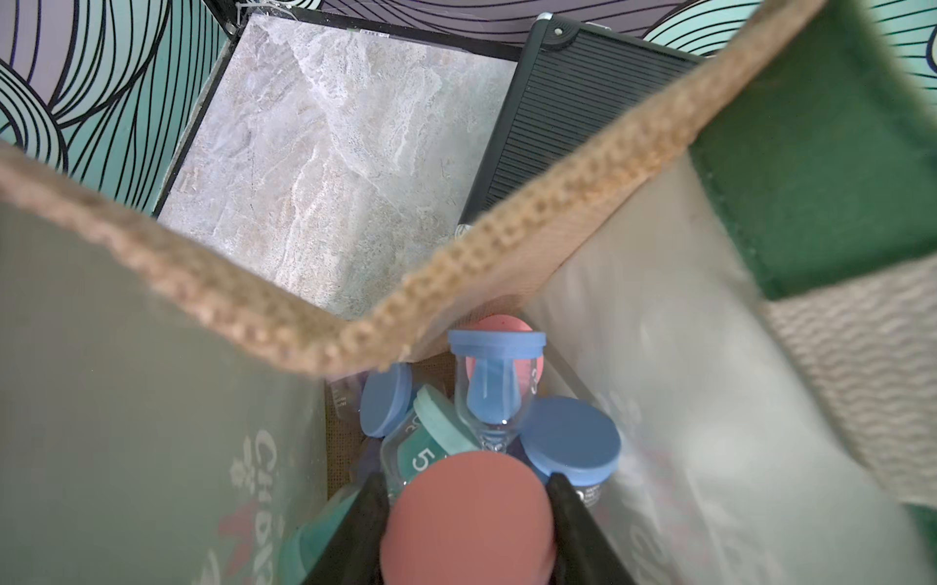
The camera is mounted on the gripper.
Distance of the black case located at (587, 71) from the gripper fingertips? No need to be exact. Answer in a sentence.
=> Measured at the fingertips, my distance to the black case located at (587, 71) is 29 cm.
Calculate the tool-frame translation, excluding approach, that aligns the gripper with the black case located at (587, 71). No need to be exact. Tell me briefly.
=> Move 10 cm to the right and 12 cm up.
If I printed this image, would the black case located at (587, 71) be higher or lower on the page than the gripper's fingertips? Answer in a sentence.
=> The black case located at (587, 71) is higher in the image.
